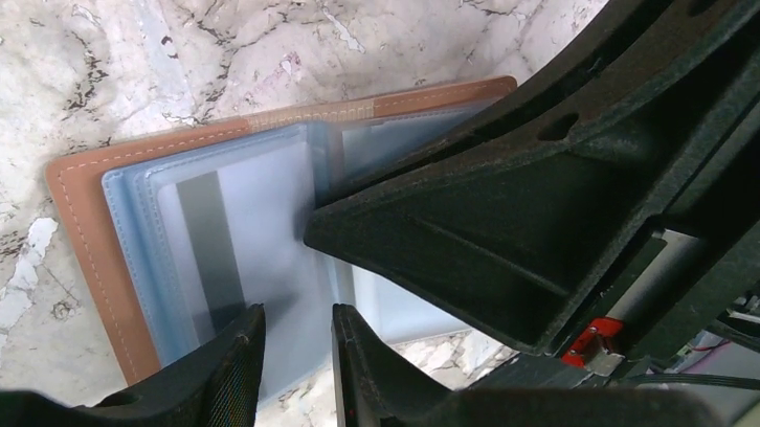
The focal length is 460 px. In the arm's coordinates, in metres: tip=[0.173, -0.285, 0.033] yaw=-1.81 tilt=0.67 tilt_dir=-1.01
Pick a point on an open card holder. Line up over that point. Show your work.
Open card holder: pixel (219, 241)
Going straight down, the gripper lands at: (277, 293)
Error right in the picture ≈ -0.020 m
Error up in the picture ≈ 0.025 m
Picture right, in the arm's axes = (cos(yaw), sin(yaw)) = (cos(-1.81), sin(-1.81)) = (-0.237, -0.972)
Picture up, in the arm's axes = (-sin(yaw), cos(yaw)) = (0.972, -0.237)
Move = error right · picture right + error up · picture up = -0.020 · (-0.237, -0.972) + 0.025 · (0.972, -0.237) = (0.029, 0.014) m
New position = tip + move = (0.173, -0.285) + (0.029, 0.014) = (0.202, -0.271) m
Distance to move = √(0.029² + 0.014²) = 0.032 m
Lined up to begin with (within 0.02 m)? 0.032 ≥ 0.02, so no
